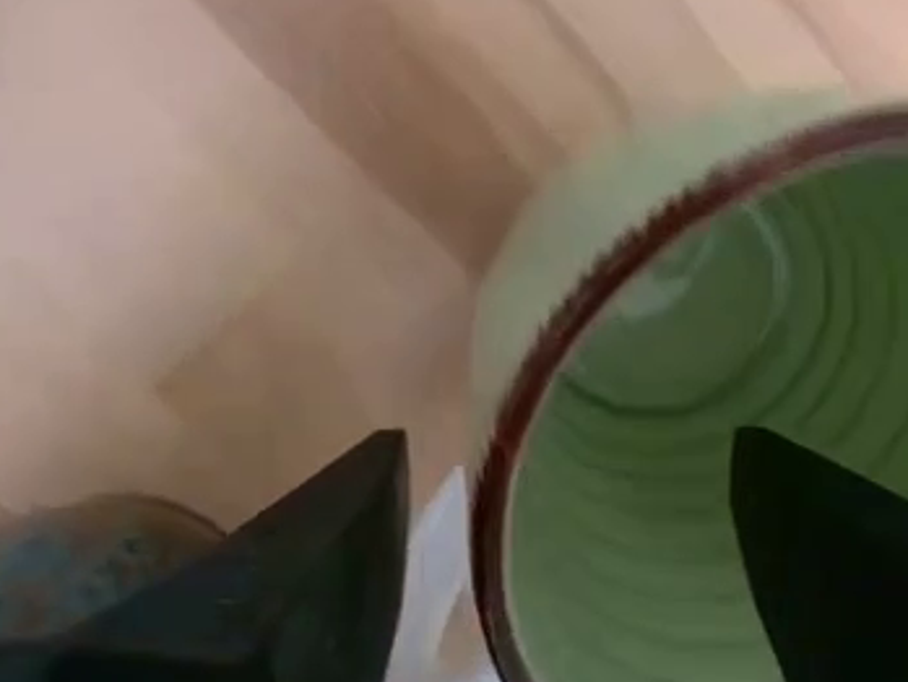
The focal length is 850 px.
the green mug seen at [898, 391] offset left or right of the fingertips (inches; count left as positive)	-2
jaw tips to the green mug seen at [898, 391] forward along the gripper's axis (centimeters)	2
